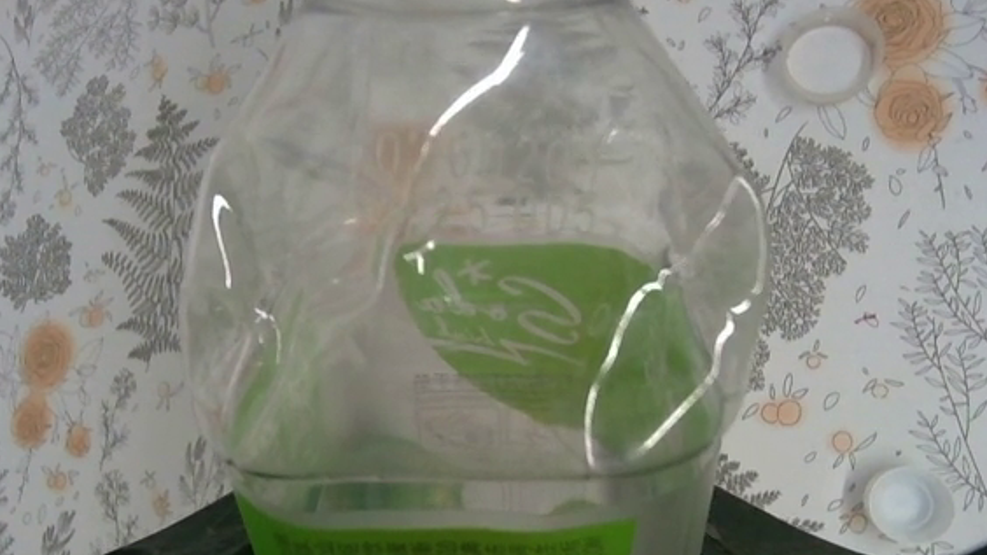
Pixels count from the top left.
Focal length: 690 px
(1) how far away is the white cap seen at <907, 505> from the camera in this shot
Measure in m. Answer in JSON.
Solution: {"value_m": 0.279}
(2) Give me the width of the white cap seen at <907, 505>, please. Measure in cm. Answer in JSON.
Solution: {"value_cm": 3.4}
